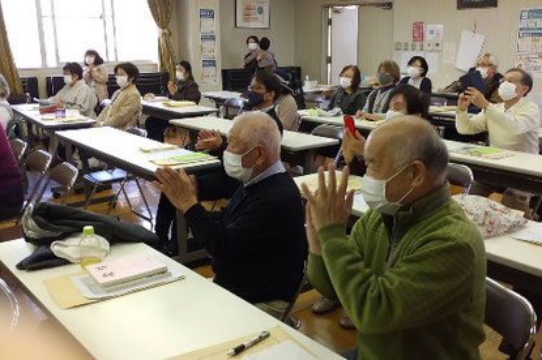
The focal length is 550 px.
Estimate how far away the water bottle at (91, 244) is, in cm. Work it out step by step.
Edges: (90, 225), (92, 264)
Actual size ≈ 13.6 cm
Size in the image = √((92 − 90)² + (264 − 225)²) = 39 px
Depth = focal length × actual size / size in the image = 550 × 13.6 / 39 = 191.8 cm
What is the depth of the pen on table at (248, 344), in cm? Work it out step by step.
Edges: (227, 355), (270, 332)
Actual size ≈ 12.2 cm
Size in the image = √((270 − 227)² + (355 − 332)²) = 49 px
Depth = focal length × actual size / size in the image = 550 × 12.2 / 49 = 136.9 cm
